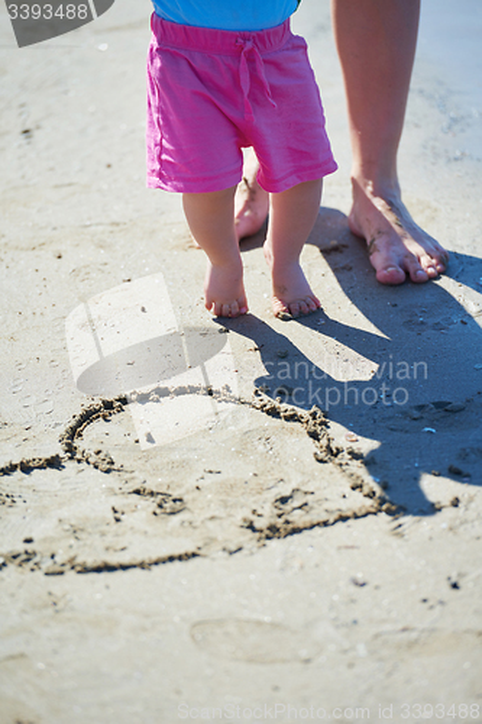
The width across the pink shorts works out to 24.4 centimeters.
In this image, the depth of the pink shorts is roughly 119.7 centimeters.
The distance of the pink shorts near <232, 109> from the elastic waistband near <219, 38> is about 8.8 centimeters.
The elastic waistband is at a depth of 116.6 centimeters.
